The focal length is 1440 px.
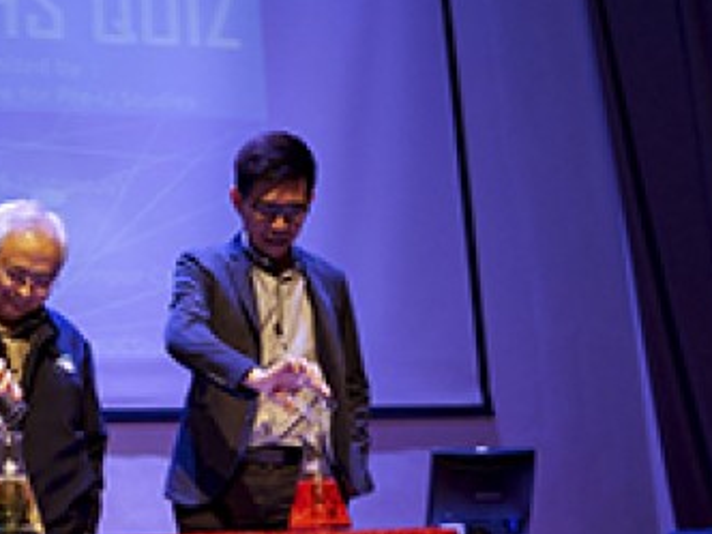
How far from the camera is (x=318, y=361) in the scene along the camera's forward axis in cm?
315

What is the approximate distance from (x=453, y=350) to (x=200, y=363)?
2.14m

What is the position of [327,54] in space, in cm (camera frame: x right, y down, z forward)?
(-10, -70, 485)

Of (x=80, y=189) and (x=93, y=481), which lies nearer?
(x=93, y=481)

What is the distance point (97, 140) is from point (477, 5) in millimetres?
1577

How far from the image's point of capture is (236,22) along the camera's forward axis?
4.72m

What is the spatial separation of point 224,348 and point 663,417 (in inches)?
96.3

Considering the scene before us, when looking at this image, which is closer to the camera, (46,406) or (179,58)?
(46,406)

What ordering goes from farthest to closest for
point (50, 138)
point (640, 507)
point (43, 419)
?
1. point (640, 507)
2. point (50, 138)
3. point (43, 419)

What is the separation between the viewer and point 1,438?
2.19 meters

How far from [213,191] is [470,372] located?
1.06 m

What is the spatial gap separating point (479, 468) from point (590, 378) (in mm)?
1964

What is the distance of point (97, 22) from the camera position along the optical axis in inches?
176

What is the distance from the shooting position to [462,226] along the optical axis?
16.2 ft

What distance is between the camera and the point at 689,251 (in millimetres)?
4946

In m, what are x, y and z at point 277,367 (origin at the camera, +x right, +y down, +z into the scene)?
(-0.13, 0.17, 2.49)

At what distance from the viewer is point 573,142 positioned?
5.32 metres

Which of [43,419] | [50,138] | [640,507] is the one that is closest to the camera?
[43,419]

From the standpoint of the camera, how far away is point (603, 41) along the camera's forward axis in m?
5.18

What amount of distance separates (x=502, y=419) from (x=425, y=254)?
2.03ft

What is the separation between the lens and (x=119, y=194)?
14.5 feet

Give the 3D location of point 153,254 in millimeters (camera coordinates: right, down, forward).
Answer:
(-625, -41, 4426)

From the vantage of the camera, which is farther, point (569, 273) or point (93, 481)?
point (569, 273)
